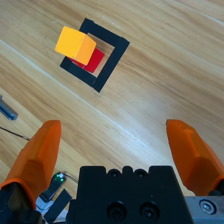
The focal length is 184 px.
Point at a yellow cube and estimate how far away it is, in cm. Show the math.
Pixel: (75, 42)
Opposite edges: (58, 37), (92, 53)
Size in the image = √((92 − 58)² + (53 − 37)²) = 38 px
Actual size ≈ 5.5 cm
Depth = focal length × actual size ÷ size in the image = 184 × 5.5 ÷ 38 = 26.6 cm
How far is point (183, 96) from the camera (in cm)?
28.7
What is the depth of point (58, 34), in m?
0.362
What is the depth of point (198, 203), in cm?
7.3
